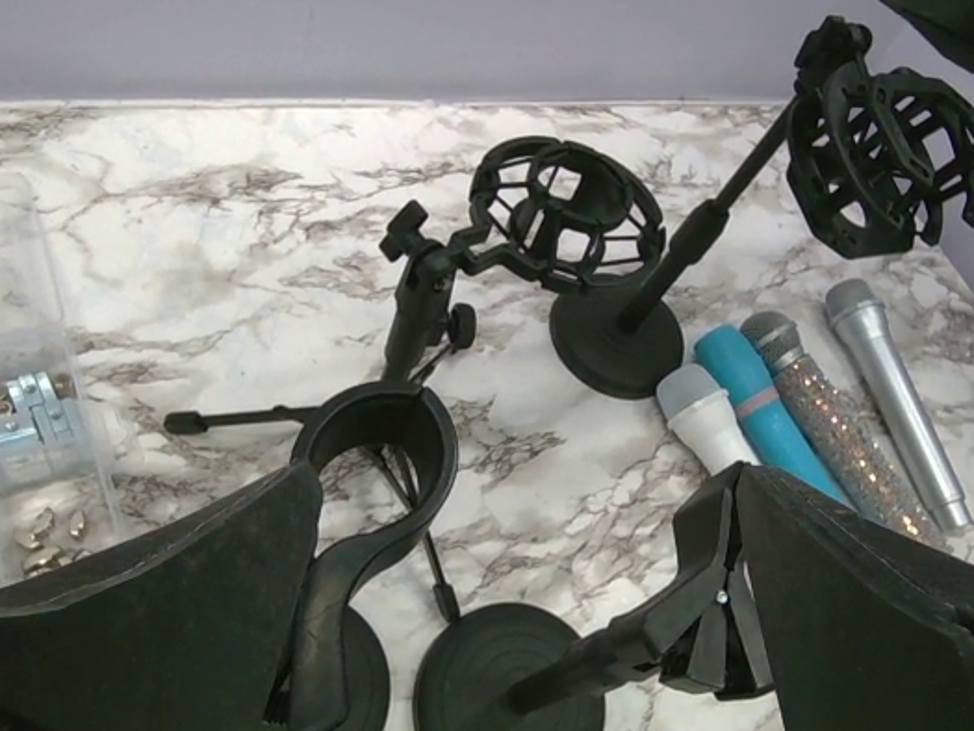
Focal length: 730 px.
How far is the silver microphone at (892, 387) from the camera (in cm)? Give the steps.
True size: about 23.1 cm
Opposite edges: (840, 283), (962, 525)
Size in pixels = sqrt((962 - 840)^2 + (525 - 283)^2) = 271 px
Depth = focal length * true size / size in pixels = 730 * 23.1 / 271 = 62.2 cm
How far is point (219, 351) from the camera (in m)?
0.45
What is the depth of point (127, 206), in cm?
47.6
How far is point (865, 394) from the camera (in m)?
0.65
